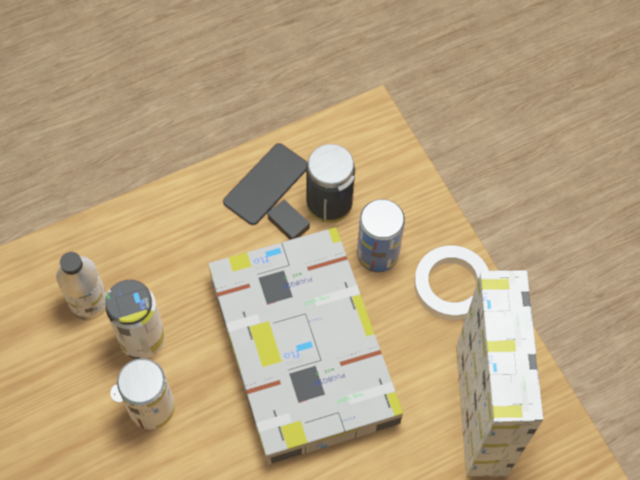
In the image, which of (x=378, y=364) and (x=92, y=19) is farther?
(x=92, y=19)

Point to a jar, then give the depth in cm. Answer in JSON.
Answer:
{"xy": [330, 183], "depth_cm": 164.5}

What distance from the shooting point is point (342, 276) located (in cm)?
166.1

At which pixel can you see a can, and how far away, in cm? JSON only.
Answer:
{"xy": [146, 393], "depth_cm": 151.0}

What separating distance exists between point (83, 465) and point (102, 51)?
4.708 ft

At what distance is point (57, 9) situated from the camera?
2.83 m

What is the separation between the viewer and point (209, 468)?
1.59 meters

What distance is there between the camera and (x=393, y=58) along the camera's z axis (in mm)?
2776

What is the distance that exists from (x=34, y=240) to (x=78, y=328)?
0.17 meters

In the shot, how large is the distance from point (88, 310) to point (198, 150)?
1056 millimetres

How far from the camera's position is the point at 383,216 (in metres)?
1.63

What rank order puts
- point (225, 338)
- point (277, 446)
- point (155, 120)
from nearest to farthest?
point (277, 446), point (225, 338), point (155, 120)

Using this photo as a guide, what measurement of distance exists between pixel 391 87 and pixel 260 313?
1.23m

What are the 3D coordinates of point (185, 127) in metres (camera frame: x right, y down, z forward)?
(-0.319, -0.267, 2.685)

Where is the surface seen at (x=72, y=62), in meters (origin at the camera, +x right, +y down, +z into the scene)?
(-0.605, -0.434, 2.763)

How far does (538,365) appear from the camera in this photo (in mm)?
1660

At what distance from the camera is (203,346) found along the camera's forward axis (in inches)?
65.69

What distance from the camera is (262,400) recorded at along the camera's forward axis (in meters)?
1.58
